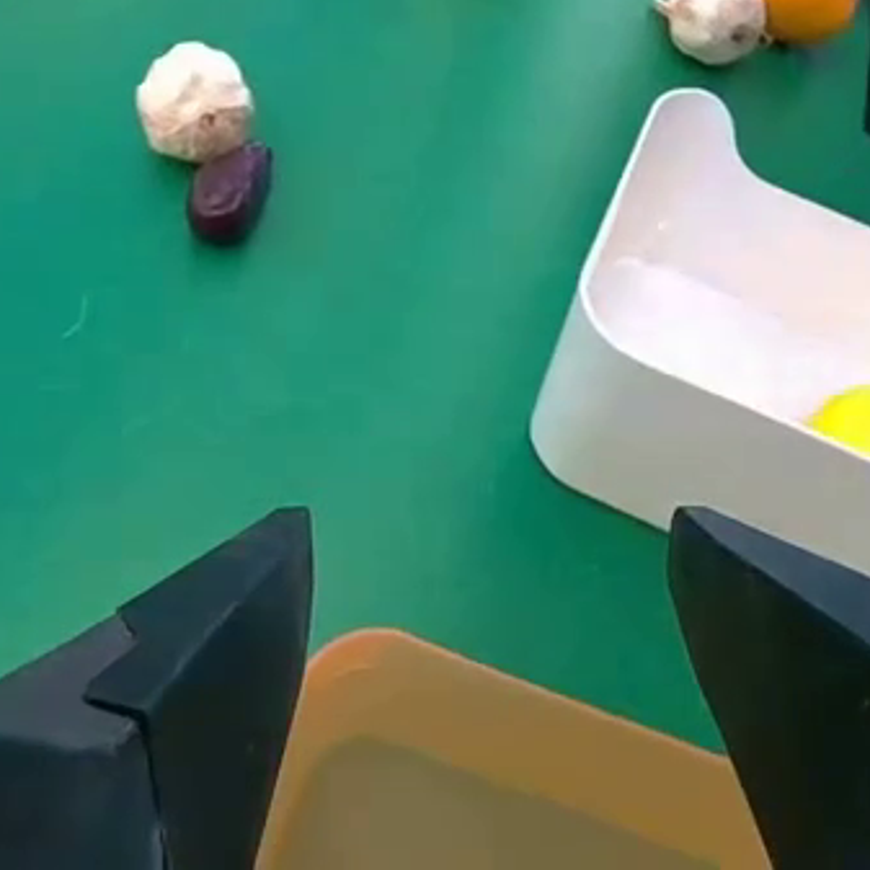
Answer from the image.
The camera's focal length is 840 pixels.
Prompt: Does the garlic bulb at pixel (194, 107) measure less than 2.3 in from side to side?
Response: Yes

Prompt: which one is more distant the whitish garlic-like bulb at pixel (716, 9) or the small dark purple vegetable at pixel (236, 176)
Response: The whitish garlic-like bulb

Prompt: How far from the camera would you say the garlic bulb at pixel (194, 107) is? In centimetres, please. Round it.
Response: ~32 cm

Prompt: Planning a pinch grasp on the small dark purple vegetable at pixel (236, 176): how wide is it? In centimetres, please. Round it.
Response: ~3 cm

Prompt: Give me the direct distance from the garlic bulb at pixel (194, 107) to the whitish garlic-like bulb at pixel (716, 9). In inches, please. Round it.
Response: ~11 in

